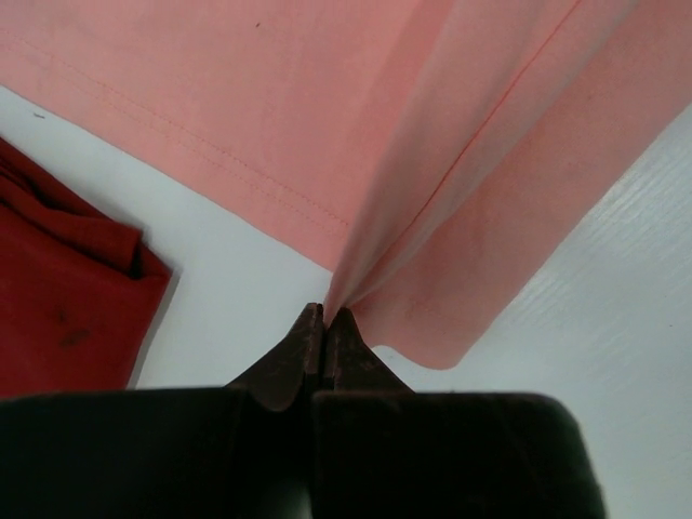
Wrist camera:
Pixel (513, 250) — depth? Roughly 15.0 cm.
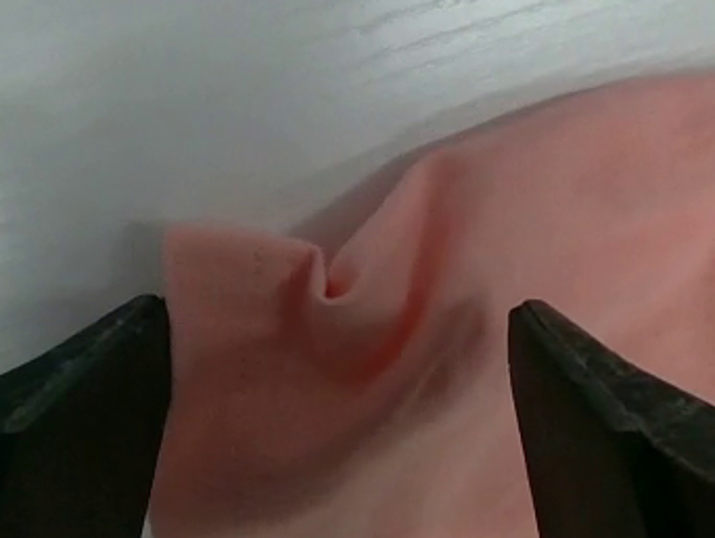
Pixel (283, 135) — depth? Roughly 15.4 cm.
